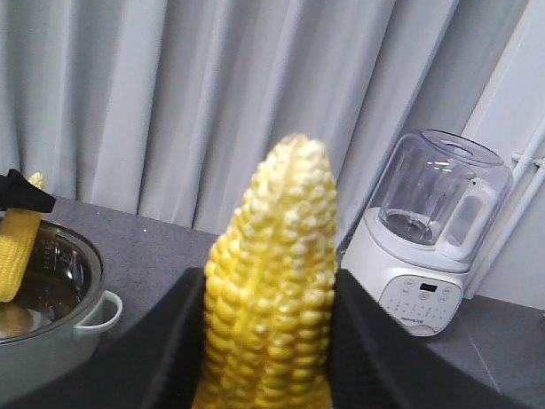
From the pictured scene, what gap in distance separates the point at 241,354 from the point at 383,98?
2.718ft

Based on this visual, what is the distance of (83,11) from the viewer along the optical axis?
0.771 meters

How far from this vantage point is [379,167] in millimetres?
890

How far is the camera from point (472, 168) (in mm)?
741

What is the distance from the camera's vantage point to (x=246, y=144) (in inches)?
35.20

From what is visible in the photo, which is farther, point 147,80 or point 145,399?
point 147,80

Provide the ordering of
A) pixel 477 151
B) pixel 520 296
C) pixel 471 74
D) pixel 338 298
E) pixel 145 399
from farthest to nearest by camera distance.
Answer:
1. pixel 520 296
2. pixel 471 74
3. pixel 477 151
4. pixel 338 298
5. pixel 145 399

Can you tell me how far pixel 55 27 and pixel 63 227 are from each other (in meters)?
0.401

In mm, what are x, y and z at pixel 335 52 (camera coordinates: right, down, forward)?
(118, -286, 819)

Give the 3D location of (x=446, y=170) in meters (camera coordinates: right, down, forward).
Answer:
(0.297, -0.058, 0.751)

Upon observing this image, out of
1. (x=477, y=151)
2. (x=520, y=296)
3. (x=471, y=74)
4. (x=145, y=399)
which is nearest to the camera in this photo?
(x=145, y=399)

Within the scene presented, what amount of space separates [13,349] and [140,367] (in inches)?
19.64

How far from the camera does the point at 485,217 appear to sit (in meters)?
0.762

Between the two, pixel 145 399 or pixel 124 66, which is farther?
pixel 124 66

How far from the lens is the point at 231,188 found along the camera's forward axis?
945mm

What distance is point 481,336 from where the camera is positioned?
91.1cm

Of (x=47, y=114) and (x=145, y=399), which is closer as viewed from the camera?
(x=145, y=399)

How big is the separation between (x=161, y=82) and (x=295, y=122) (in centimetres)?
27.4

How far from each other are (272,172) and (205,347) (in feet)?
0.152

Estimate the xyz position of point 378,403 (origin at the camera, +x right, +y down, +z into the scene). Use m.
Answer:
(0.017, 0.032, 0.072)

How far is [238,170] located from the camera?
92.3 centimetres

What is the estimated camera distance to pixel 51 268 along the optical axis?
655 mm

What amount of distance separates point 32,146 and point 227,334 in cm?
96.5
